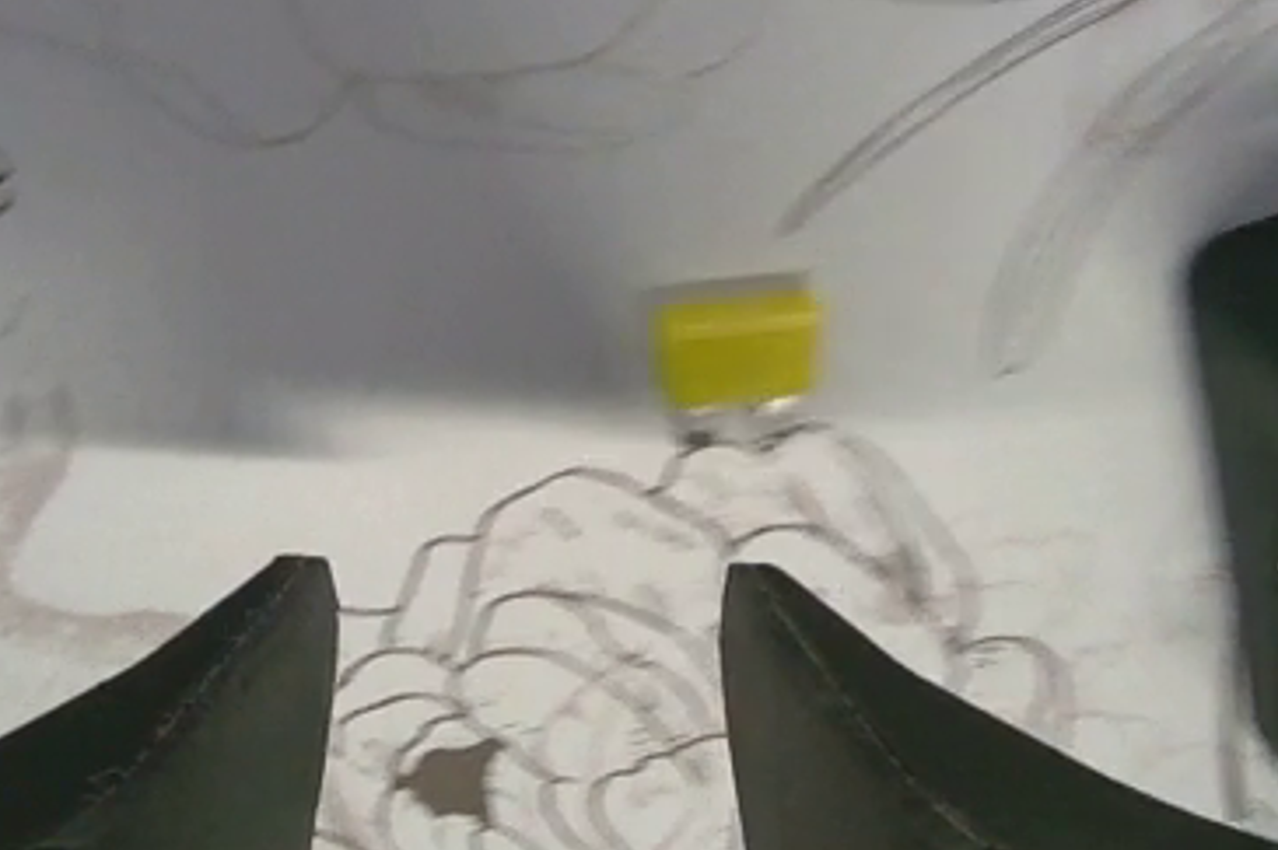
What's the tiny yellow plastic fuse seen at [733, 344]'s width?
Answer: 20mm
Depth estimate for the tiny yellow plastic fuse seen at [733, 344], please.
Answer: 162mm
